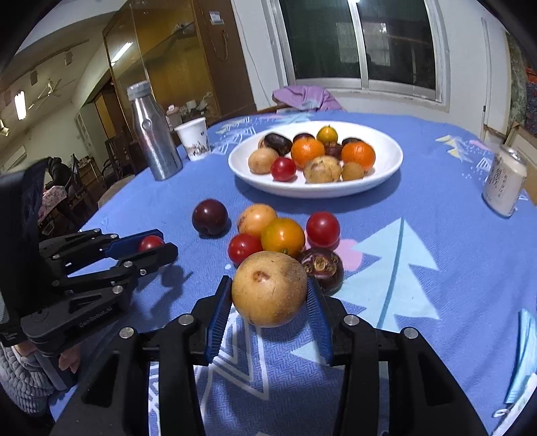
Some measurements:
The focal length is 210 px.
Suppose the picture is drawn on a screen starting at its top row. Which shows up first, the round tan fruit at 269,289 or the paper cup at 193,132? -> The paper cup.
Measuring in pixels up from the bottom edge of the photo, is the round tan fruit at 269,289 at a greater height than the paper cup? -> No.
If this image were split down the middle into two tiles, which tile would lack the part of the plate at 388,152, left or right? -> Left.
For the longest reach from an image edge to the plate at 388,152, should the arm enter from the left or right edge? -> Left.
